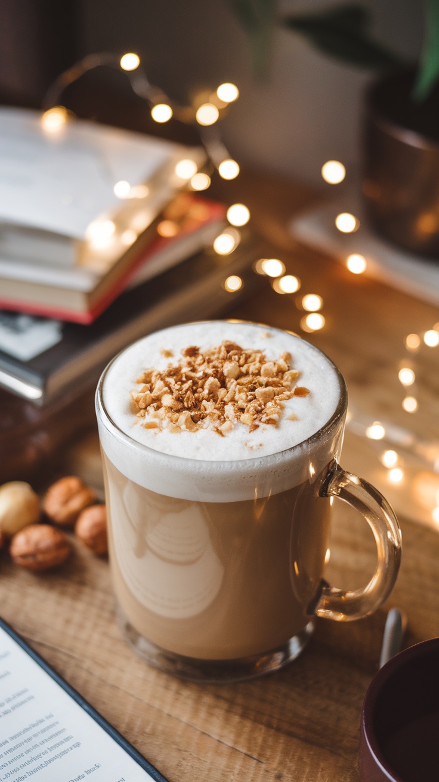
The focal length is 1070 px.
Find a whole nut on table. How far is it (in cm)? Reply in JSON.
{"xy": [39, 548], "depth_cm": 43.4}
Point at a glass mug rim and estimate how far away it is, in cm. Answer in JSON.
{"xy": [225, 461], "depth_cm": 34.8}
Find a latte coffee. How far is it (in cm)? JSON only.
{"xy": [218, 490], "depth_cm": 35.2}
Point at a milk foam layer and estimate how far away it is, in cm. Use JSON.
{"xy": [205, 447], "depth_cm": 35.7}
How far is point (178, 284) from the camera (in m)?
0.576
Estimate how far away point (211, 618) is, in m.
0.385
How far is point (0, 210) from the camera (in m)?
0.518
